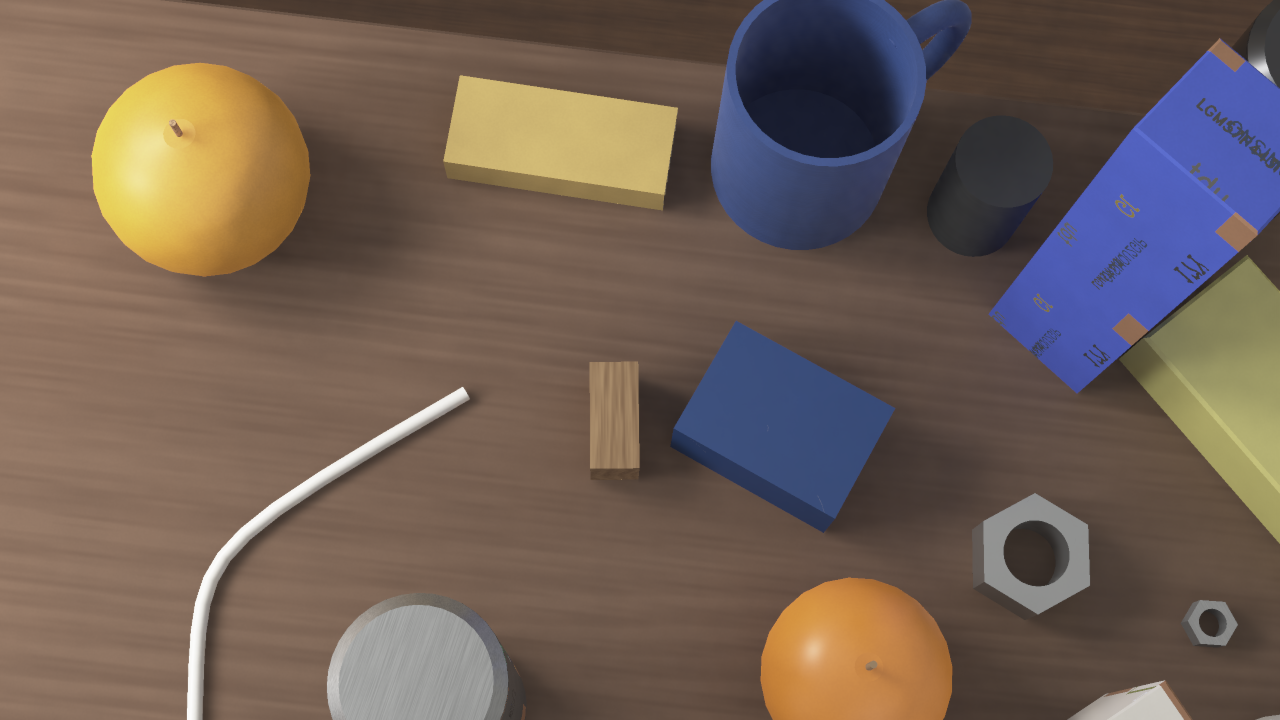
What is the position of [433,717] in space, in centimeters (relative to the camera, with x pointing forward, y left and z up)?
(50.3, 6.0, -10.3)

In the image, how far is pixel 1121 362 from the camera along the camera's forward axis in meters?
0.673

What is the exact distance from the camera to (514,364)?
668 mm

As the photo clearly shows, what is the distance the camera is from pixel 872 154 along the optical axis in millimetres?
594

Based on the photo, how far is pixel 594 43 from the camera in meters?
1.695

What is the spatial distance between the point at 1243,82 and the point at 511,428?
0.296 m

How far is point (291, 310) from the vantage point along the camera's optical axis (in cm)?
67.2

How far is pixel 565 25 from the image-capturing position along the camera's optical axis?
1699 millimetres

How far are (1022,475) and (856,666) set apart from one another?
12.3 centimetres

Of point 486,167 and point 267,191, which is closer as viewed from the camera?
point 267,191

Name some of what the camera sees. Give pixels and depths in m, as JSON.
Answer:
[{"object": "box", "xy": [1153, 220], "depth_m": 0.522}, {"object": "cylinder", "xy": [989, 185], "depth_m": 0.629}]

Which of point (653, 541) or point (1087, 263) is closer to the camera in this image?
point (1087, 263)

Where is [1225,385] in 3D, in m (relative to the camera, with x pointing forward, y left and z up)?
(0.636, -0.214, -0.009)

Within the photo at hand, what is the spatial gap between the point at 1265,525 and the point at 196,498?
0.402 m

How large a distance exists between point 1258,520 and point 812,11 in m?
0.256

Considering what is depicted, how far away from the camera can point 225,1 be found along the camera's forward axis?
1.698m

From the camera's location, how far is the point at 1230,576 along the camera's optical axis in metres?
0.653

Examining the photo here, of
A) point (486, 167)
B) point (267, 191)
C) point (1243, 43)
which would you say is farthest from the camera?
point (486, 167)
